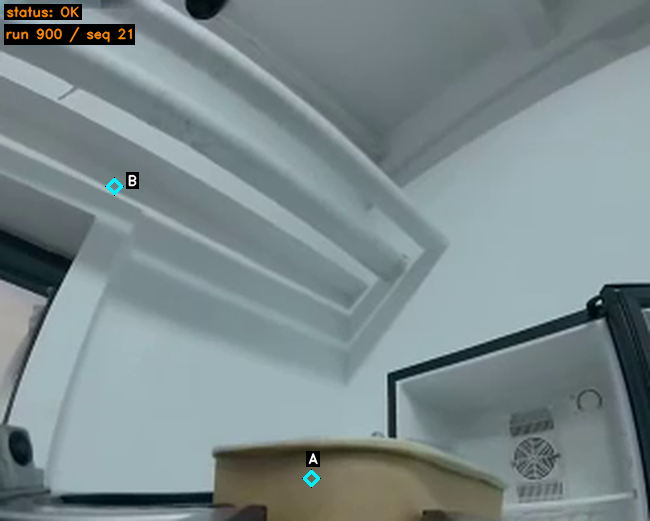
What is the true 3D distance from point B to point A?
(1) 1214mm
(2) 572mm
1
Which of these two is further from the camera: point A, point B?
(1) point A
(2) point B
2
